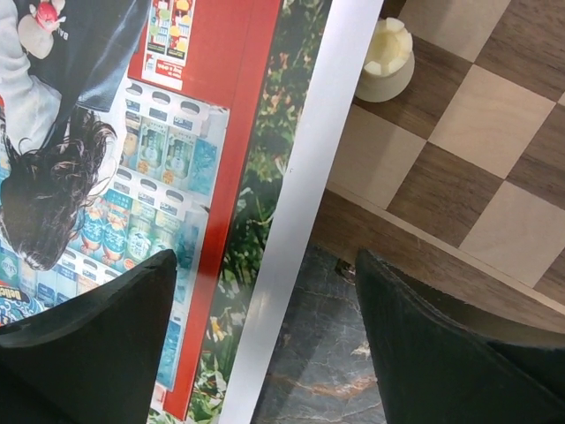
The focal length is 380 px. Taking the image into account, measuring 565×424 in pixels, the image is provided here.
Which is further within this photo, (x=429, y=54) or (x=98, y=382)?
(x=429, y=54)

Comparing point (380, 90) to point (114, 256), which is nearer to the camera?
point (380, 90)

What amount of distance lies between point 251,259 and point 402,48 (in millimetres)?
84

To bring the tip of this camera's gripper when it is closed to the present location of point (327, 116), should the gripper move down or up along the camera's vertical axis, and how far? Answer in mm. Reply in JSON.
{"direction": "up", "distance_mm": 46}

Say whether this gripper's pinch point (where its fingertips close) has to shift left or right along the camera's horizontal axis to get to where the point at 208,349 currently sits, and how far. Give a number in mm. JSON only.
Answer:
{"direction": "left", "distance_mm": 24}

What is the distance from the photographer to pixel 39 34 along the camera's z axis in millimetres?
144

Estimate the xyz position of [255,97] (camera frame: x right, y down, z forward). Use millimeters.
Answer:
(-9, -37, 123)

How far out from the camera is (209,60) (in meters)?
0.13

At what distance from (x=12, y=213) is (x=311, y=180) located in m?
0.15

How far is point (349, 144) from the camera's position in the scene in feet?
0.49

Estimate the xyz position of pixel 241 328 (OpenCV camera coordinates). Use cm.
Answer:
(-1.6, 4.6, 15.0)

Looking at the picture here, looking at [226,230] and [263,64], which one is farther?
[226,230]

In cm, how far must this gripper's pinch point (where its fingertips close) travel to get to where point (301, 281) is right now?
4.5

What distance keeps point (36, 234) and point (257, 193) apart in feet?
0.39

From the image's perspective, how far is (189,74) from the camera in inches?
5.11

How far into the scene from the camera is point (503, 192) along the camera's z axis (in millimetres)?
141

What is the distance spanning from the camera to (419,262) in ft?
0.50

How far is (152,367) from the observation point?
0.12 m

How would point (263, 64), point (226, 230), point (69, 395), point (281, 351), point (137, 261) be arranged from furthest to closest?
1. point (281, 351)
2. point (137, 261)
3. point (226, 230)
4. point (263, 64)
5. point (69, 395)

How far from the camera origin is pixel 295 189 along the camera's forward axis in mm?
125

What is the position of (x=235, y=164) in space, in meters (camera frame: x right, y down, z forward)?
(-0.016, -0.016, 0.132)

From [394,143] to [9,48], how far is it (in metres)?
0.16

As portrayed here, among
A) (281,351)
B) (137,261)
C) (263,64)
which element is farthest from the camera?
(281,351)

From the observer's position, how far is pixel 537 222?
14.1 centimetres

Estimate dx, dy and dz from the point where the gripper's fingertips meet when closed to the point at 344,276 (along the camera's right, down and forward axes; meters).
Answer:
(0.036, 0.012, 0.031)

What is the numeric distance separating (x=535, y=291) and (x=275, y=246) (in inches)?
3.93
